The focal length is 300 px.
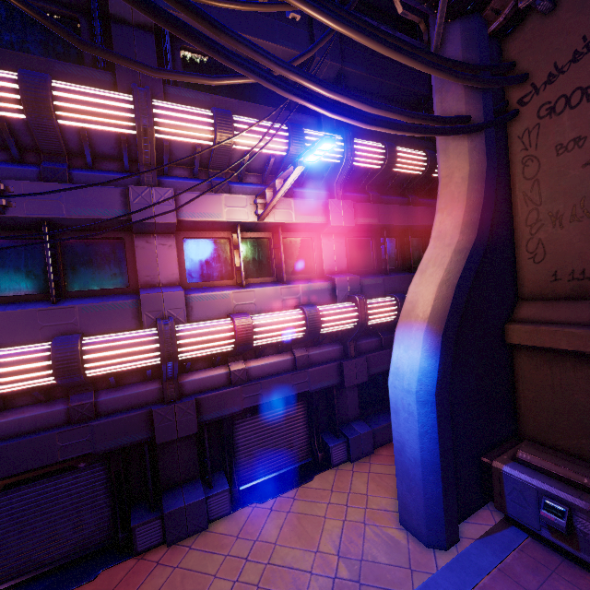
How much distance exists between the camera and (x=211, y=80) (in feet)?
15.3

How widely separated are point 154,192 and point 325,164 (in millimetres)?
4624

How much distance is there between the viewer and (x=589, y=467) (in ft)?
18.9

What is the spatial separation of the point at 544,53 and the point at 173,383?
11.0 m

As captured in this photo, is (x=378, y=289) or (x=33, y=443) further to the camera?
(x=378, y=289)

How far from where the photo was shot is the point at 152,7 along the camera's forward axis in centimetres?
337

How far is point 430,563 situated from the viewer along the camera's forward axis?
5.45m

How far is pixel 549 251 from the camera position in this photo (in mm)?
6805

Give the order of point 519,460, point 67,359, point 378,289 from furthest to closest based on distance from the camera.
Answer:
point 378,289 → point 519,460 → point 67,359

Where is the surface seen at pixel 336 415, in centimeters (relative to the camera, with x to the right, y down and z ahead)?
(125, 357, 876)

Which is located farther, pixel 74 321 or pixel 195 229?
pixel 195 229

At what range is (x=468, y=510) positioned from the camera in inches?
252

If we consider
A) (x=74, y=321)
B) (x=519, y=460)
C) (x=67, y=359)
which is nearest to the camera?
(x=67, y=359)

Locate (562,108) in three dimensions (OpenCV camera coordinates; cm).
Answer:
(578, -403, 637)

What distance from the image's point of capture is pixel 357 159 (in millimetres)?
8477

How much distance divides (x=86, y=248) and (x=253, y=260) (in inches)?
152

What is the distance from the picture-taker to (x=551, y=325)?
6.43m

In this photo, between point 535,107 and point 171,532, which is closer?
point 171,532

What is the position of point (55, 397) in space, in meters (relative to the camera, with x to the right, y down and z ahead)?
(-4.82, 2.07, 5.94)

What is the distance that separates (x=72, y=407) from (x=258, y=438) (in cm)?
441

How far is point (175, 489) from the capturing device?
22.5ft

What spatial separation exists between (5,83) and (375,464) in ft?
38.0

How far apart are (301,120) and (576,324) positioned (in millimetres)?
8141
